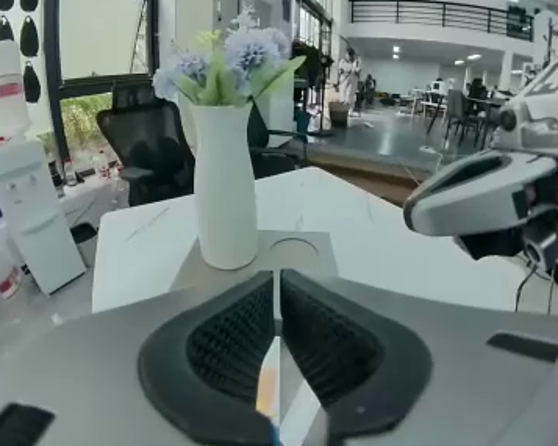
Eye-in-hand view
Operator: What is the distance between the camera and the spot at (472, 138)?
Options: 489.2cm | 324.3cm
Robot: 324.3cm
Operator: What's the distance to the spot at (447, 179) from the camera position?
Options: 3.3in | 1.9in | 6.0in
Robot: 6.0in
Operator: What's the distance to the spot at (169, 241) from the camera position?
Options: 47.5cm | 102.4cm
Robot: 47.5cm
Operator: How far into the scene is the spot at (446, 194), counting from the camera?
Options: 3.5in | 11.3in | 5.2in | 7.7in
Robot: 5.2in
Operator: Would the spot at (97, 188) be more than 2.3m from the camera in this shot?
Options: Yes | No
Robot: No
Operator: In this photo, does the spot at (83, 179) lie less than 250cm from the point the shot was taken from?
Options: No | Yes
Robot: Yes
